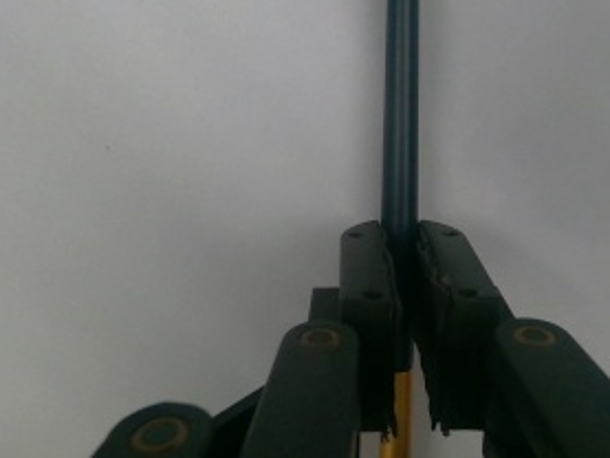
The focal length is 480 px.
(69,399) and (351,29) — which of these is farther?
(69,399)

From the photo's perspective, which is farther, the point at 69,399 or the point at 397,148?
the point at 69,399

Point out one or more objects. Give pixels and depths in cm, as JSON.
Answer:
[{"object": "thin dark brush", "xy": [399, 108], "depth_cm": 9.7}]

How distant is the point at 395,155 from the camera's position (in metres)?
0.097

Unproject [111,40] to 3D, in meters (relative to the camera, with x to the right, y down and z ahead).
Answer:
(-0.043, -0.042, 0.112)

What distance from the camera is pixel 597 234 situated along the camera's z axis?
10.8 cm

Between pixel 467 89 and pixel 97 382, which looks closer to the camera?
pixel 467 89

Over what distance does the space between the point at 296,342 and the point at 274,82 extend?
0.212 ft

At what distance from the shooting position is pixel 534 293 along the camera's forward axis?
11.3 cm

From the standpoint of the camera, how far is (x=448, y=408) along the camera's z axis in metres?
0.077

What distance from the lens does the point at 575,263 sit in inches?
4.34

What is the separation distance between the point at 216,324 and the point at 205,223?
26 mm

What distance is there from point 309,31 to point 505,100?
0.153ft

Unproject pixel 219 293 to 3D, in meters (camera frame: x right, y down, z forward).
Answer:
(-0.021, 0.016, 0.122)

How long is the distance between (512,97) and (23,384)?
0.469 feet

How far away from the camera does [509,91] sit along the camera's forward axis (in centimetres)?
10.4

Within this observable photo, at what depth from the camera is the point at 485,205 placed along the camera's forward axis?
4.32 inches

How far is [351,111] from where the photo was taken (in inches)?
4.29
